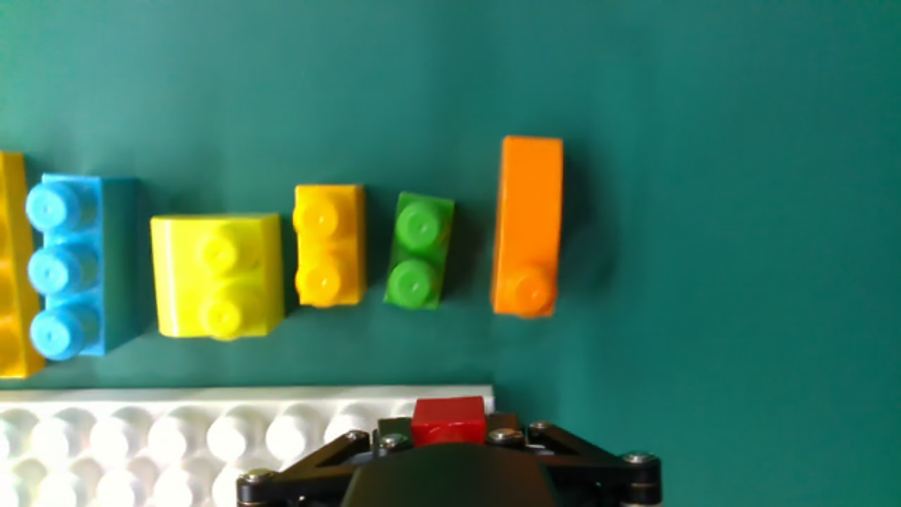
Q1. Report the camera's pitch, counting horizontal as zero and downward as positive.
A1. ~82 degrees

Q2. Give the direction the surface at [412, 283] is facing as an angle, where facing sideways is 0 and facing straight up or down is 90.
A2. ~85 degrees

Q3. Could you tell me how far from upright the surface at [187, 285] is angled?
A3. ~81 degrees

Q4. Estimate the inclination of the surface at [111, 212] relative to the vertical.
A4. ~3 degrees

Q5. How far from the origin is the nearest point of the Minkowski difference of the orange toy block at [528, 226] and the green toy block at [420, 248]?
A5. ~2.4cm

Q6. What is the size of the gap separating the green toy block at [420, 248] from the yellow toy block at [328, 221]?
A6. ~1.2cm

